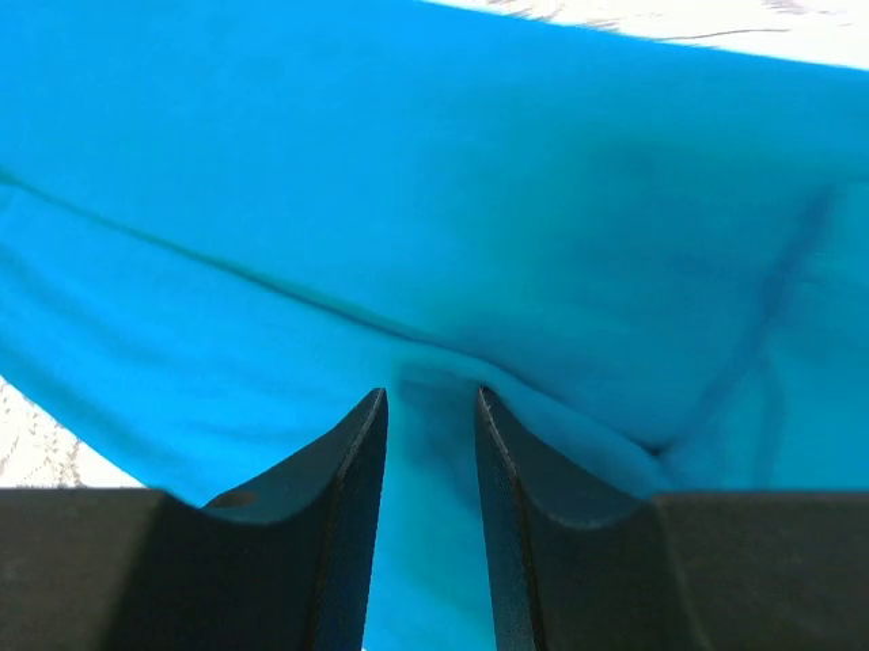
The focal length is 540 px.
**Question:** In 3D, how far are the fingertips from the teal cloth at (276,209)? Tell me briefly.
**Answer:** Approximately 0.081 m.

